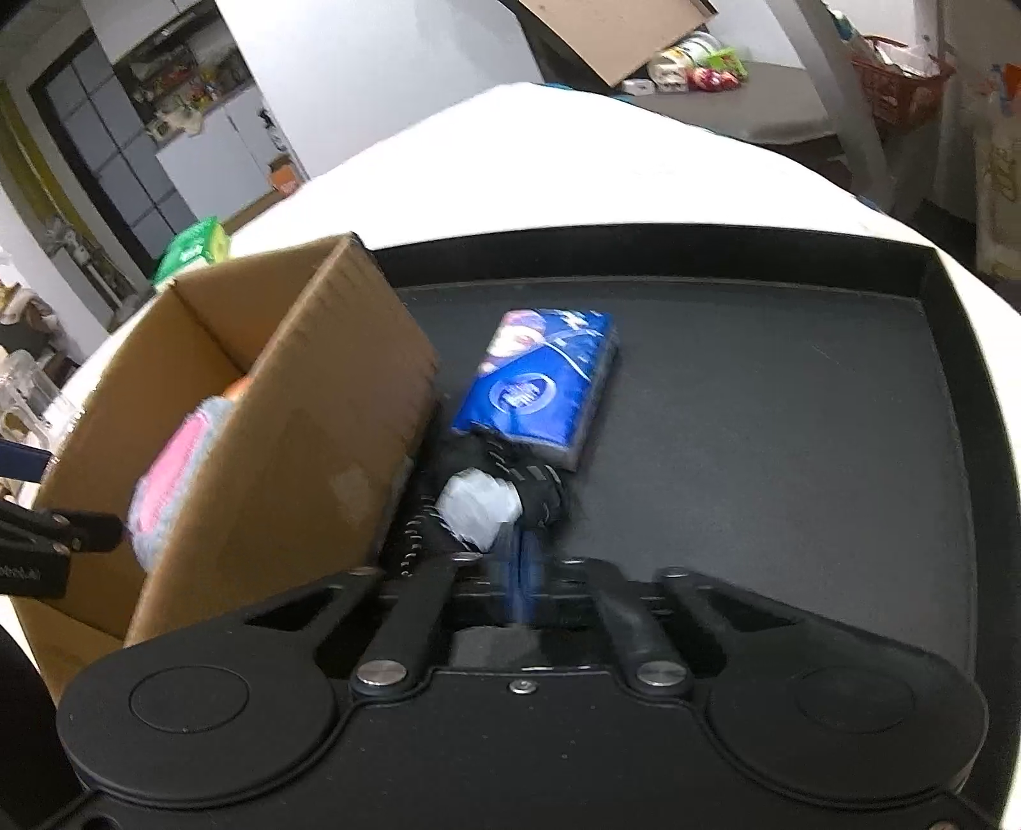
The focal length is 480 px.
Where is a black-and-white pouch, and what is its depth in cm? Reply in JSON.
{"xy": [484, 504], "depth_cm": 14.5}
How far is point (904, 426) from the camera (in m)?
0.137
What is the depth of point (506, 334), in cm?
19.8
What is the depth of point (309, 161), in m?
1.209
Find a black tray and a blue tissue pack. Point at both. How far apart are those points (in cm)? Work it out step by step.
Black tray: at (797, 415), depth ≈ 15.7 cm
Blue tissue pack: at (540, 382), depth ≈ 17.6 cm
Offset in the image plane ≈ 9.7 cm
Depth offset = 17.6 - 15.7 = 1.9 cm
Distance = sqrt(offset in the image plane^2 + depth offset^2) = sqrt(9.7^2 + 1.9^2) = 9.9 cm
